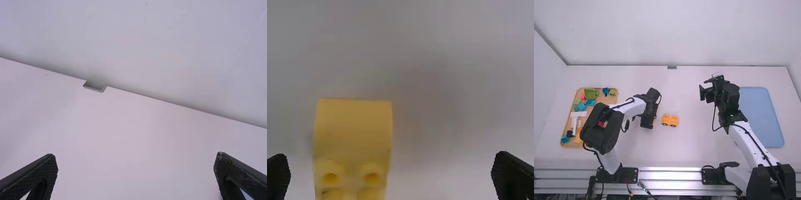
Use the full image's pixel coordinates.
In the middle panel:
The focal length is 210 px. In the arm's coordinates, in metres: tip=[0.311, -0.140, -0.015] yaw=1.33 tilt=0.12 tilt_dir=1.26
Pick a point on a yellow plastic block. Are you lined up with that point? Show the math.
Yellow plastic block: at (352, 129)
Spot straight below the gripper: (391, 164)
Error right in the image ≈ -0.016 m
Error up in the image ≈ 0.022 m
Image right, in the arm's axes = (cos(yaw), sin(yaw)) = (cos(1.33), sin(1.33)) = (0.238, 0.971)
Image up, in the arm's axes = (-sin(yaw), cos(yaw)) = (-0.971, 0.238)
Move = error right × image right + error up × image up = -0.016 × (0.238, 0.971) + 0.022 × (-0.971, 0.238) = (-0.025, -0.010) m
Goal = tip + move = (0.311, -0.140) + (-0.025, -0.010) = (0.286, -0.150) m
Distance to move = √((-0.025)² + (-0.010)²) = 0.027 m
Lined up (within 0.02 m)? 0.027 ≥ 0.02, so no
